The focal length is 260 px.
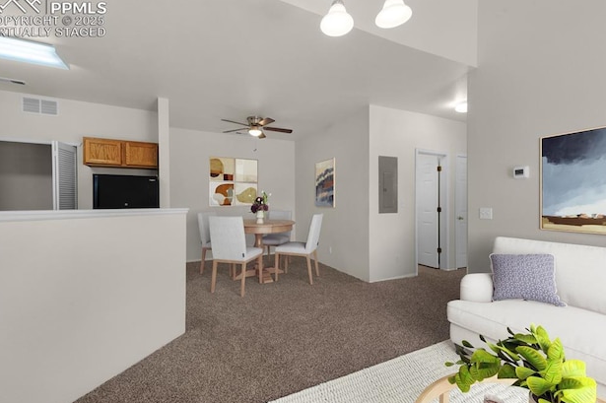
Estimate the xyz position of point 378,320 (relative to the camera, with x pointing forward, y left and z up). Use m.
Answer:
(2.57, -0.75, -1.18)

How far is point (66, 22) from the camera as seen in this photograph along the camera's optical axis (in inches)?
80.7

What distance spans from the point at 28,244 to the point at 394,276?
159 inches

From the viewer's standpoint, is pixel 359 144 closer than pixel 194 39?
No

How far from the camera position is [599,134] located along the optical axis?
2005mm

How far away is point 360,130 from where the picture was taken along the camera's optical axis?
404 centimetres

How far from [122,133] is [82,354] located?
3.29 meters

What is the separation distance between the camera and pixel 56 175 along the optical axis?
309cm

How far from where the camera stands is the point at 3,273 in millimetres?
1248

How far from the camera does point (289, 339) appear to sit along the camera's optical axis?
2.21 metres

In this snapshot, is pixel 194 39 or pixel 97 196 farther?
pixel 97 196

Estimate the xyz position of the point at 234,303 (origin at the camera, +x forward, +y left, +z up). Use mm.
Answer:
(2949, 795, -1177)

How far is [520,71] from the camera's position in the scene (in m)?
2.45

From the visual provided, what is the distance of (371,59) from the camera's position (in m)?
2.57

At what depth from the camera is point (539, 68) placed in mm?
2331

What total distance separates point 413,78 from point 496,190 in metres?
1.51

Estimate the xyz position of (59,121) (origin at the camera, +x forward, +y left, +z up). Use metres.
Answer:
(3.49, 3.36, 1.10)

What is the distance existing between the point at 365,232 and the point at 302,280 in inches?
47.0

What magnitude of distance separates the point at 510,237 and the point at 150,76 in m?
4.07

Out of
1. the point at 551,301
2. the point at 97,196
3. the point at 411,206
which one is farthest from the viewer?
the point at 411,206

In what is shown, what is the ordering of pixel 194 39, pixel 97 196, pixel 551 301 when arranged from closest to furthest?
pixel 551 301
pixel 194 39
pixel 97 196

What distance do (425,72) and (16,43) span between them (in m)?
3.97

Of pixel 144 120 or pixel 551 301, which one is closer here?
pixel 551 301
